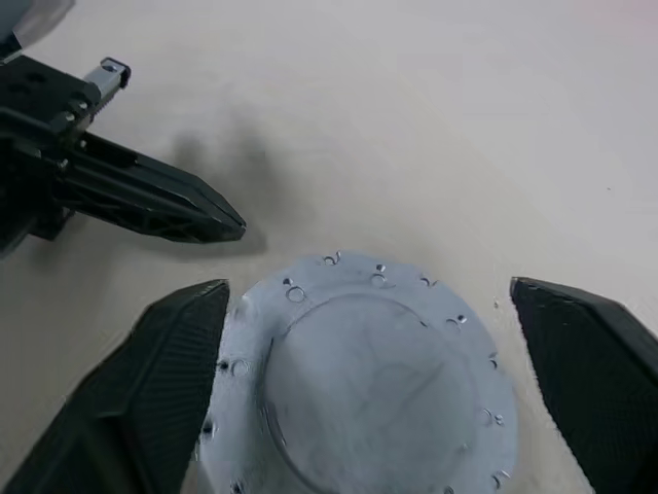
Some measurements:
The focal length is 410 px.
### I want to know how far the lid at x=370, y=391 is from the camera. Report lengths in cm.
11.0 cm

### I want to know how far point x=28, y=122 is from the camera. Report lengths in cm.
13.2 cm

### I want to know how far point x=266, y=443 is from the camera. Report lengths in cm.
10.3 cm

